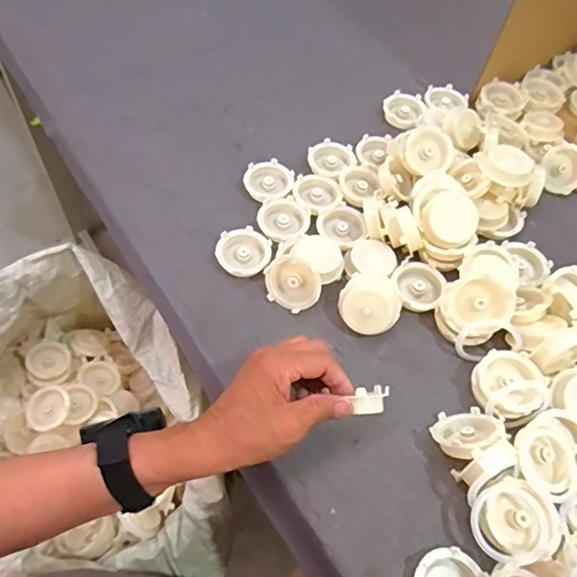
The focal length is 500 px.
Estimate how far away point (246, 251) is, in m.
0.53
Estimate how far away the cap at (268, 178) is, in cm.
60.0
